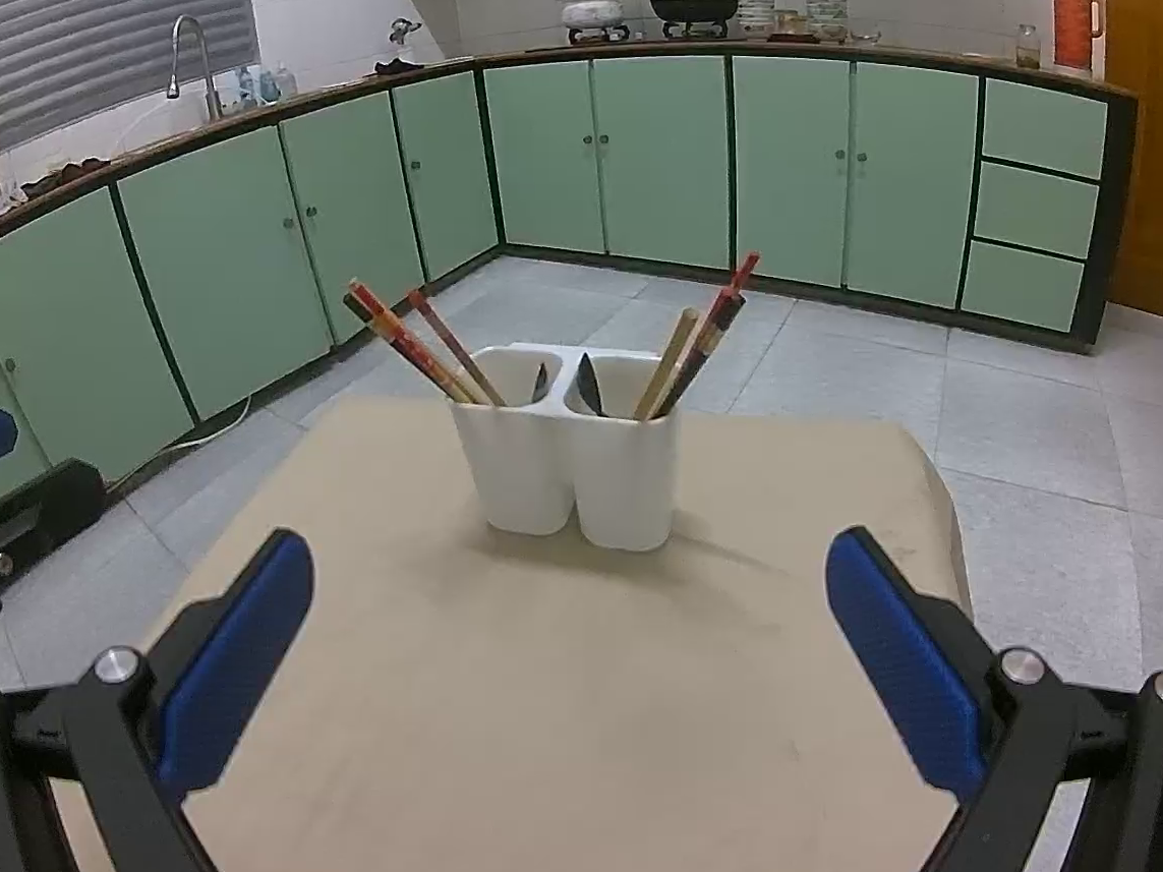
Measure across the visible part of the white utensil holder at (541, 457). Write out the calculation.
True size ≈ 14.0 cm
Edges: (460, 436), (675, 455)
Size in pixels = √((675 - 460)² + (455 - 436)²) = 216 px
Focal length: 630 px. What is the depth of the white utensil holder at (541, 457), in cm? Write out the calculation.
Distance from the camera = focal length × true size / size in pixels = 630 × 14.0 / 216 = 40.8 cm
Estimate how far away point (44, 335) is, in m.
1.04
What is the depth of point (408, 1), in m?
2.31
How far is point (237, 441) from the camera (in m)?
1.48
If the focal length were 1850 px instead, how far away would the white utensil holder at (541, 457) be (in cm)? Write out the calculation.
Distance from the camera = focal length × true size / size in pixels = 1850 × 14.0 / 216 = 119.9 cm
